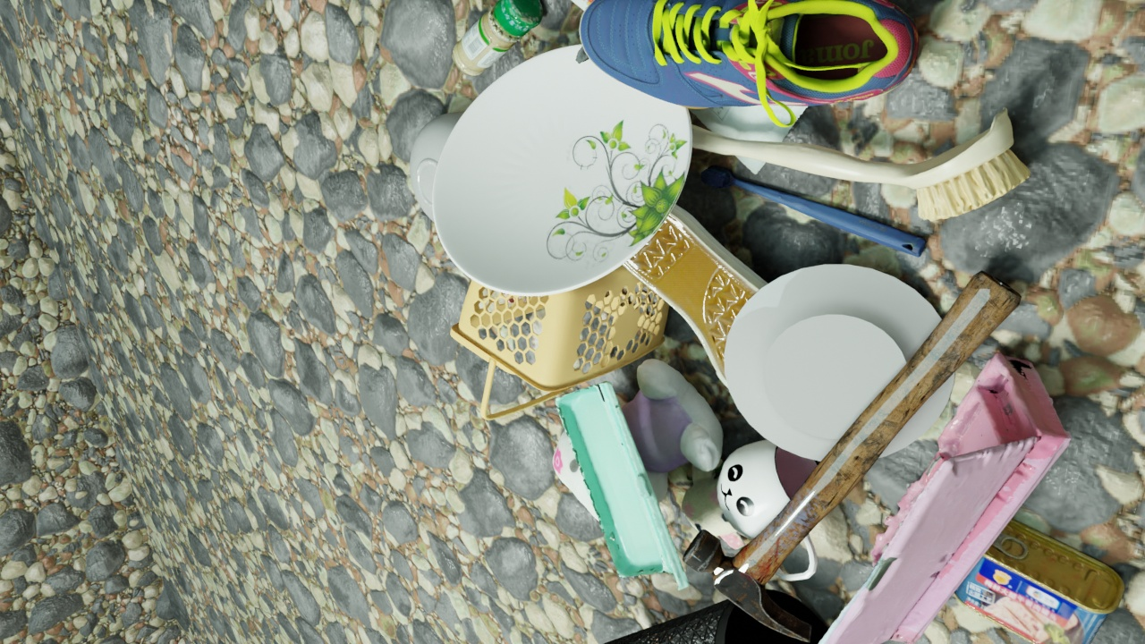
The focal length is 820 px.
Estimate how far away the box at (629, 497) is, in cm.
75.2
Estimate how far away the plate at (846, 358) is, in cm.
64.0
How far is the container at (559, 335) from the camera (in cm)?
75.7
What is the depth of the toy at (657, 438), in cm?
82.6
